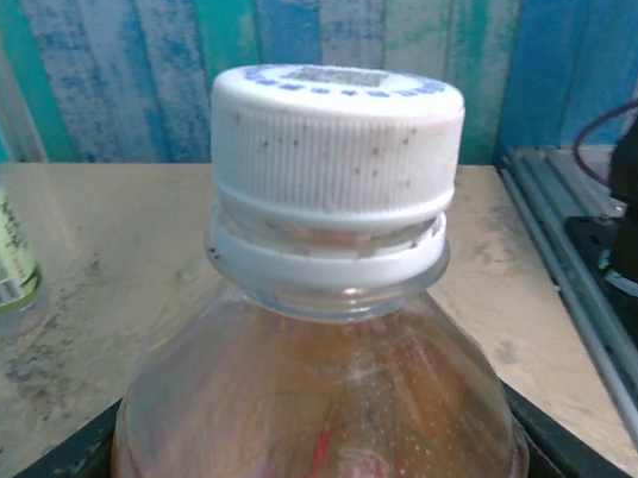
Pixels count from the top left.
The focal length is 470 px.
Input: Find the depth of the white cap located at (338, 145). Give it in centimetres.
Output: Estimated at 4.4 cm.
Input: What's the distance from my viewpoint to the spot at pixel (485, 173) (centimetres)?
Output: It's roughly 59.1 cm from the lens.
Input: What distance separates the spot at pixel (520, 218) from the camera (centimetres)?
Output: 51.3 cm.
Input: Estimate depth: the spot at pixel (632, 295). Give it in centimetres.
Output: 37.3 cm or so.
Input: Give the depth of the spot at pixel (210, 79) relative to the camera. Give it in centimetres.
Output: Looks like 64.8 cm.
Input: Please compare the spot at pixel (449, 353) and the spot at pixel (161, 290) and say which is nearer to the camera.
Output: Pretty sure it's the spot at pixel (449, 353).
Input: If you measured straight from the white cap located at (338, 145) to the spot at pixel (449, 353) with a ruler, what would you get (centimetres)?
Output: I'd say 4.4 cm.
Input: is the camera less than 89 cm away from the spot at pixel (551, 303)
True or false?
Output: true
